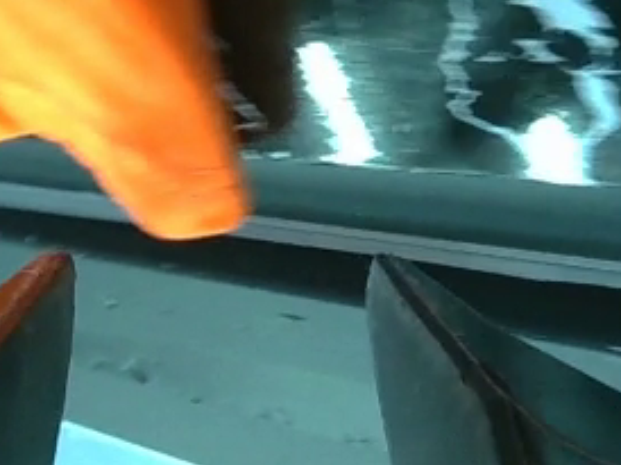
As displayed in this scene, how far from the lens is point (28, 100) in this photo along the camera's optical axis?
165 millimetres

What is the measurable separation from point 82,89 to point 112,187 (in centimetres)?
2.2

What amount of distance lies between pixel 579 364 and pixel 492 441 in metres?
0.093

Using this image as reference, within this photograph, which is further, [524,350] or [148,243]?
[148,243]

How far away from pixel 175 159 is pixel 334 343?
0.076 m

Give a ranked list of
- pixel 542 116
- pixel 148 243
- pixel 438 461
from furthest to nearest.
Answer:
pixel 148 243
pixel 542 116
pixel 438 461

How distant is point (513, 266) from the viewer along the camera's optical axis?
0.184 metres

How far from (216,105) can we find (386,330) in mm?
45

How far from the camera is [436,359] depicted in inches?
4.40

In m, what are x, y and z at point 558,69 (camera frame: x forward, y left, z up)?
(0.125, -0.034, 0.023)

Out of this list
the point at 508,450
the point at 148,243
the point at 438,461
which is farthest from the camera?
the point at 148,243

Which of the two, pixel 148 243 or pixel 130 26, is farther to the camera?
pixel 148 243

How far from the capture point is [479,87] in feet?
0.437

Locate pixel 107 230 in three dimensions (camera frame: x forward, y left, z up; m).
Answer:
(0.232, 0.054, 0.001)

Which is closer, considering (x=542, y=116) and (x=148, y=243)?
(x=542, y=116)

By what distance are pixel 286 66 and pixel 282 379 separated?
0.372 feet

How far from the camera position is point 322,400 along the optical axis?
237 millimetres

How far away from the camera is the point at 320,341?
0.701ft

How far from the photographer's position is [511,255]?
18.2cm

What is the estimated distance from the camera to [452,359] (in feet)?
0.342

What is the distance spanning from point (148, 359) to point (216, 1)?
0.154 m

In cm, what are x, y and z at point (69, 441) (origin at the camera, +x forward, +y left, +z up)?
(39.4, 10.8, -9.2)

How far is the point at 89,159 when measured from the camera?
163 mm
